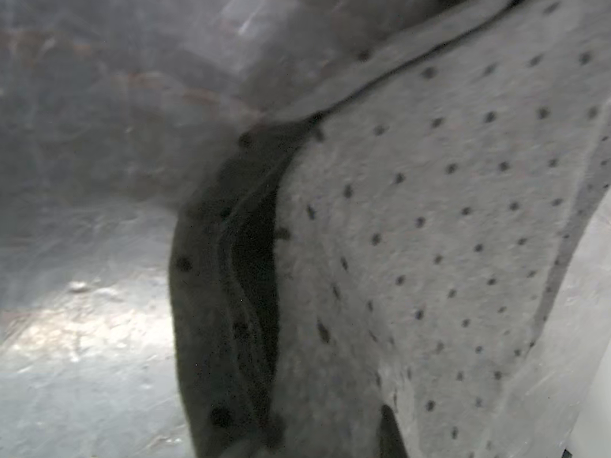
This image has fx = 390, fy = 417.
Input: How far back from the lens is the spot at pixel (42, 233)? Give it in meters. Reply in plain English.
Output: Looking through the camera, the spot at pixel (42, 233) is about 0.103 meters away.
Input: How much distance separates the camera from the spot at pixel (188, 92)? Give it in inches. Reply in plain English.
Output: In camera coordinates, the spot at pixel (188, 92) has a depth of 4.2 inches.
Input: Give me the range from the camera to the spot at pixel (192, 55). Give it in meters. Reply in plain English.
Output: The estimated depth of the spot at pixel (192, 55) from the camera is 0.104 meters.
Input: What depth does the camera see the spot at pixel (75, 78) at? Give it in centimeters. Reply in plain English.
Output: Measured from the camera, the spot at pixel (75, 78) is 9.4 centimeters away.
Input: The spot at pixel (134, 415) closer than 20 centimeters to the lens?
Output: Yes
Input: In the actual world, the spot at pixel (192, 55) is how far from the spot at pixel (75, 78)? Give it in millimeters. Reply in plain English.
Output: Between the spot at pixel (192, 55) and the spot at pixel (75, 78), the distance is 26 millimeters.
